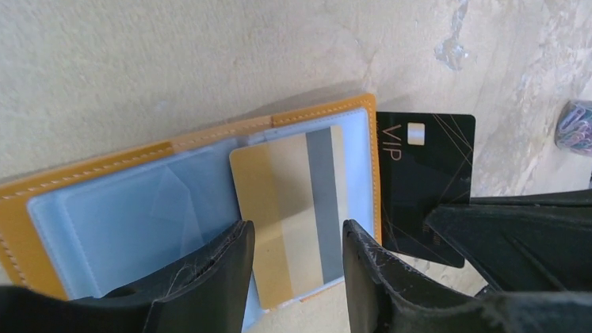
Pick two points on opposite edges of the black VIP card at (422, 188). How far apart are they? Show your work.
Real size ≈ 4.6 cm
Opposite edges: (381, 187), (469, 191)
Size in pixels = √((469 - 381)² + (191 - 187)²) = 88 px
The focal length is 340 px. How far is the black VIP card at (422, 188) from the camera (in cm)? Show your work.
Distance from the camera = focal length · real size / size in pixels = 340 · 4.6 / 88 = 17.8 cm
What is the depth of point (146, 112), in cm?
12.3
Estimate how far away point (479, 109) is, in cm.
25.9
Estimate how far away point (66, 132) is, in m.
0.110
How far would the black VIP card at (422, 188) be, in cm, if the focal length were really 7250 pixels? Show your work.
Distance from the camera = focal length · real size / size in pixels = 7250 · 4.6 / 88 = 379.0 cm
